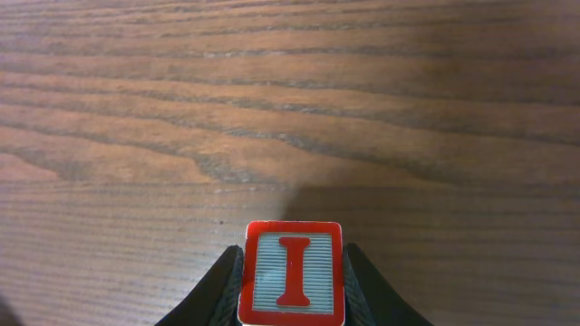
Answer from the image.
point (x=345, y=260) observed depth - 8.0 cm
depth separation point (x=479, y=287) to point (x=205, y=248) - 2.4 cm
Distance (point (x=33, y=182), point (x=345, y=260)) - 17.0 cm
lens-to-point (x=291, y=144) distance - 12.9 cm
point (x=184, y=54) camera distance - 14.9 cm
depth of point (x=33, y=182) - 15.6 cm
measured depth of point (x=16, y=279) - 14.7 cm
